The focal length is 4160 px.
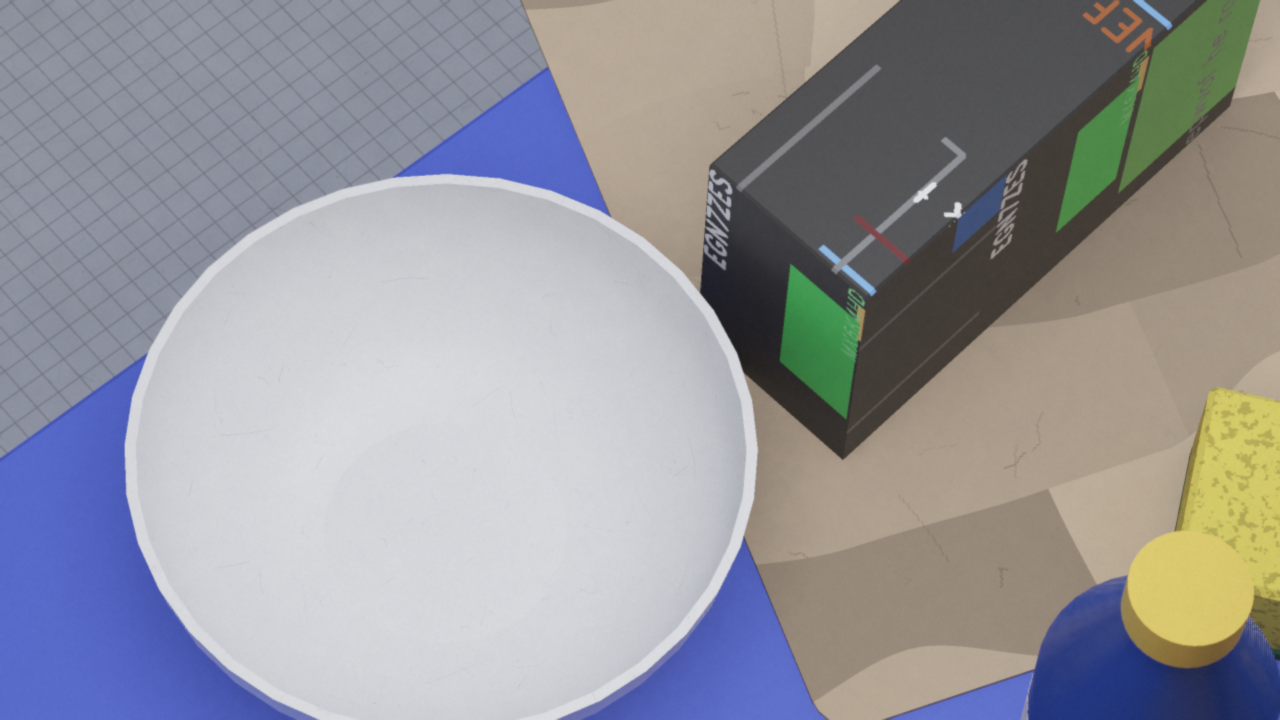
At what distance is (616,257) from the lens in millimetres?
1191

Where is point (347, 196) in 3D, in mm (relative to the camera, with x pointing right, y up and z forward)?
(-83, 47, 1186)

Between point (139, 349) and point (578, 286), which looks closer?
point (578, 286)

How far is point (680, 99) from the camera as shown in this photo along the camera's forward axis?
126.9cm

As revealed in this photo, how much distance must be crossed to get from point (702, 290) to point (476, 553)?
101mm

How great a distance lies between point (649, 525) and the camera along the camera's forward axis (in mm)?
1189

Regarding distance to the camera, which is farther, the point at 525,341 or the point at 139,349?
the point at 139,349

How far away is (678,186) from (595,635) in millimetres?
154

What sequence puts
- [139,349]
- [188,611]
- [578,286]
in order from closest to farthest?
[188,611], [578,286], [139,349]

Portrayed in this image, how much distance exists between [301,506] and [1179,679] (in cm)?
30.3

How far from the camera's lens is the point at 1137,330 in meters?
1.235

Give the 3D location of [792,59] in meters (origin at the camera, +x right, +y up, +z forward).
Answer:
(0.047, 0.092, 1.276)

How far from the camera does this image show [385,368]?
3.986ft

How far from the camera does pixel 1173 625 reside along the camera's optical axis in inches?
38.70

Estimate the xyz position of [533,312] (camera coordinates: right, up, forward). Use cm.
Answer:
(-3.1, 1.4, 121.2)

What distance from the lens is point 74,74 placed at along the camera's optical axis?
2053 millimetres

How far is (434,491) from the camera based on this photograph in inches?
47.34

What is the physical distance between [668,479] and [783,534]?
38mm

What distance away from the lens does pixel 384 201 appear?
119.2cm

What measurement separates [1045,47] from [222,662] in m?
0.285

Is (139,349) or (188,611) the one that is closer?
(188,611)

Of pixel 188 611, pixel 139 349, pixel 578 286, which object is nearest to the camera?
pixel 188 611

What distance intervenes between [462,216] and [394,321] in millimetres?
39
